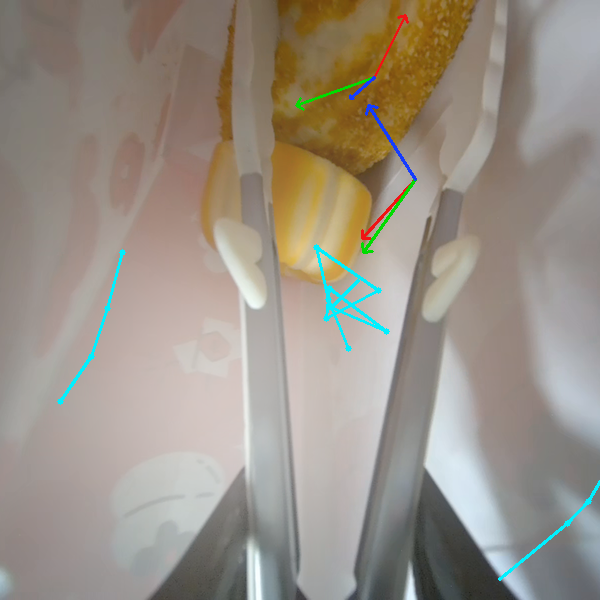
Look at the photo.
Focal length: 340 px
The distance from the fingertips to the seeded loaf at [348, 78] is 5.7 in.
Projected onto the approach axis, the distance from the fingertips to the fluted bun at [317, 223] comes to 3.8 in.
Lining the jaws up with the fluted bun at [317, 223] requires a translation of 0.2 in to the left and 1.6 in up.
